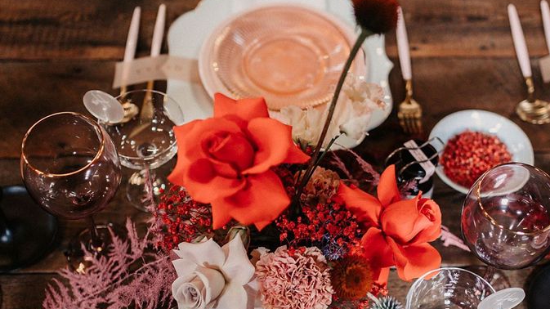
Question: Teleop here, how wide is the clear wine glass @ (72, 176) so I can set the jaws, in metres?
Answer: I'd say 0.111 metres.

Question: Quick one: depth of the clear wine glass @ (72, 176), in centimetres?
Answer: 103.2 centimetres from the camera.

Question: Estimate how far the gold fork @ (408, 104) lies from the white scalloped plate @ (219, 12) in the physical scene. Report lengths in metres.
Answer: Straight line: 0.307 metres.

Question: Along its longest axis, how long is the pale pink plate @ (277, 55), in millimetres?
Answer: 225 millimetres.

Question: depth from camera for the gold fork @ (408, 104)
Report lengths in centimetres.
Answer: Looks like 127.0 centimetres.

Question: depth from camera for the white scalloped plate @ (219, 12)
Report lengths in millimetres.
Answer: The depth is 1330 millimetres.

